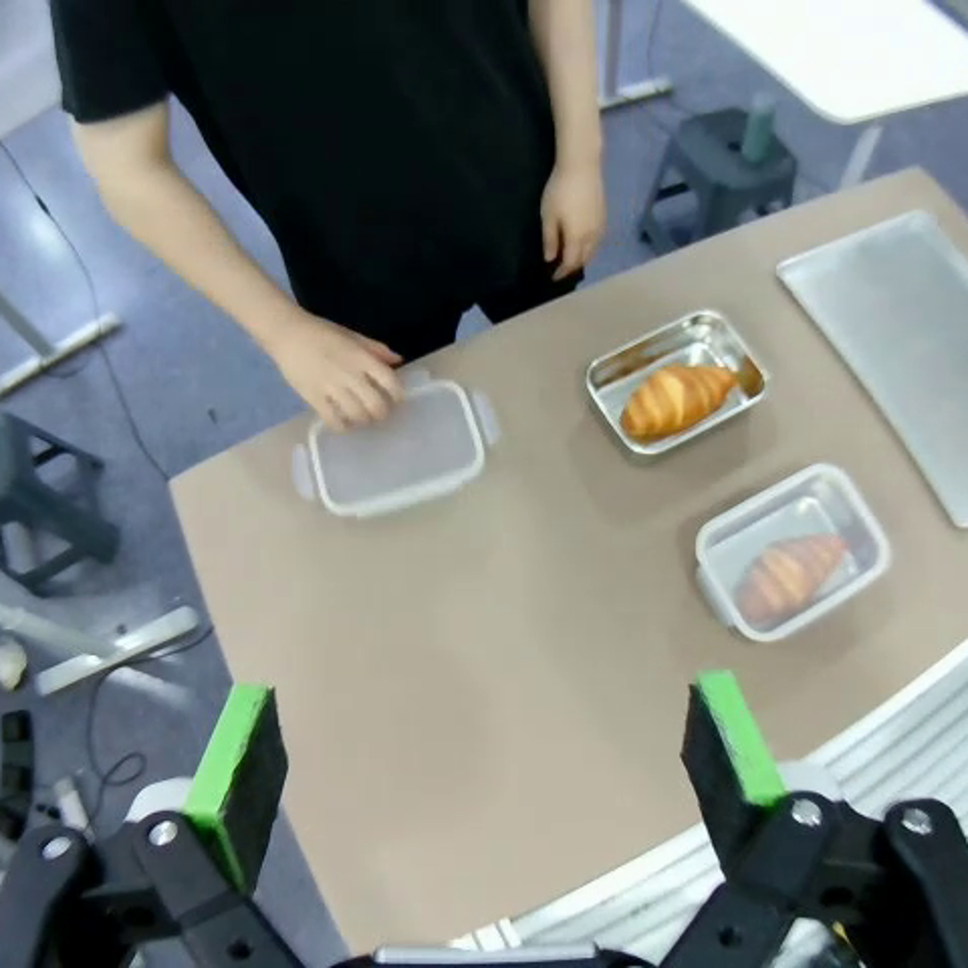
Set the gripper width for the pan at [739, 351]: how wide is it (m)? 0.127 m
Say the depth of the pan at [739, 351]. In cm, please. 78.9 cm
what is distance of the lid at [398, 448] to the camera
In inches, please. 31.0 in
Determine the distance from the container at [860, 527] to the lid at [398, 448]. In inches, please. 19.8 in
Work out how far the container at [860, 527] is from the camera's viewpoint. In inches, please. 27.5 in
